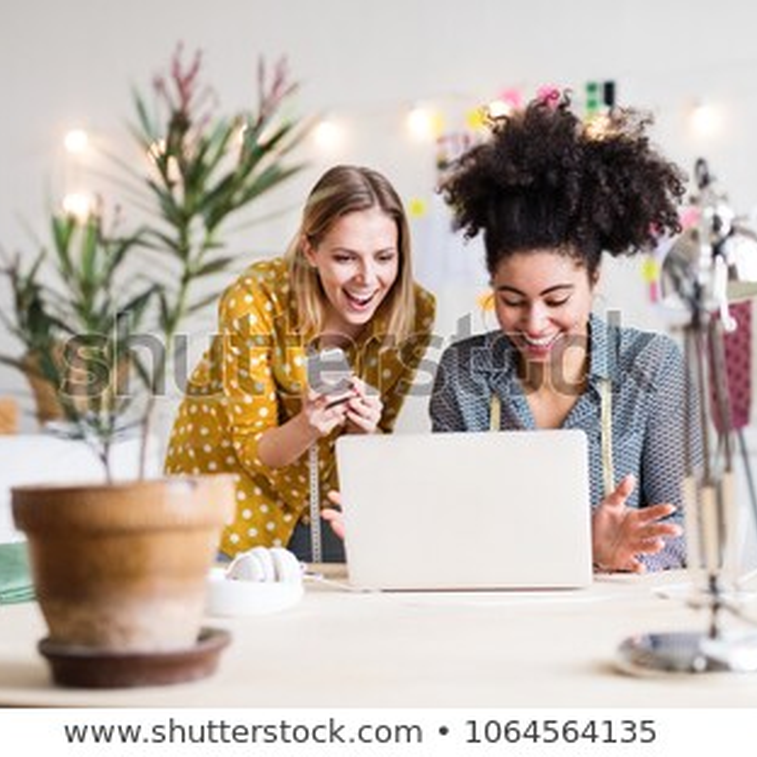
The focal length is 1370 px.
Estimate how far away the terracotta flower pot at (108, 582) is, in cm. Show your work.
Edges: (11, 513), (233, 513)
Real size ≈ 15.9 cm
Apparent size = 233 − 11 = 222 px
Distance from the camera = focal length × real size / apparent size = 1370 × 15.9 / 222 = 98.1 cm
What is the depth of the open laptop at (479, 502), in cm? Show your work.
Edges: (340, 518), (591, 511)
Real size ≈ 28.4 cm
Apparent size = √((591 − 340)² + (518 − 511)²) = 251 px
Distance from the camera = focal length × real size / apparent size = 1370 × 28.4 / 251 = 155.0 cm
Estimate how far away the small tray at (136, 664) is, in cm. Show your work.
Edges: (39, 653), (231, 641)
Real size ≈ 14.0 cm
Apparent size = √((231 − 39)² + (653 − 641)²) = 192 px
Distance from the camera = focal length × real size / apparent size = 1370 × 14.0 / 192 = 99.9 cm
